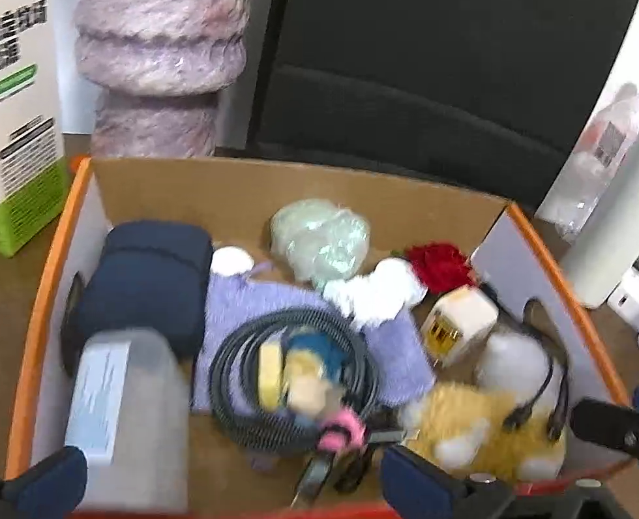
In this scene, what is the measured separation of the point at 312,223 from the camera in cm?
30.6

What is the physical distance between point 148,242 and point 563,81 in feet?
1.06

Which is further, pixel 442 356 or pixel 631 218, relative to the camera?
pixel 631 218

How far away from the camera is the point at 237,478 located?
8.97 inches

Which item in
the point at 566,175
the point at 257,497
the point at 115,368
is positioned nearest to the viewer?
the point at 115,368

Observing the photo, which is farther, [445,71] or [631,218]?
[631,218]

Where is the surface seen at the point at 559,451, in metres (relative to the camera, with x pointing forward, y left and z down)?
(0.217, -0.129, 0.092)

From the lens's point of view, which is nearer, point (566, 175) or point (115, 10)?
point (115, 10)

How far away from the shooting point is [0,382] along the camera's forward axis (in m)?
0.23

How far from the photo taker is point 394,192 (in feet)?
1.15

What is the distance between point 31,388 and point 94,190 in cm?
15.8

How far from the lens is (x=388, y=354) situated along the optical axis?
0.912 ft

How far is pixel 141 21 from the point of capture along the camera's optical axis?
272 mm

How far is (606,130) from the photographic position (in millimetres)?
455

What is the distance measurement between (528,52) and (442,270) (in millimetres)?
179

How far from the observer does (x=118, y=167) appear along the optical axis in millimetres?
292

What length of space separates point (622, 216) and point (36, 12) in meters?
0.47

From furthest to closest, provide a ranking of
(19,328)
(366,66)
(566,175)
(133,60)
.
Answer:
(566,175)
(366,66)
(133,60)
(19,328)

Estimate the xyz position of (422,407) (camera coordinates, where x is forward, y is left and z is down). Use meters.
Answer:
(0.240, -0.055, 0.074)

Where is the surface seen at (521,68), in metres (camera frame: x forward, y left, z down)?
(0.324, -0.155, -0.146)

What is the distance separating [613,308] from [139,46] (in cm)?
50.0

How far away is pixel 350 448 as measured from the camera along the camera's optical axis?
0.22 meters

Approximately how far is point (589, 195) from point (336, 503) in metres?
0.46
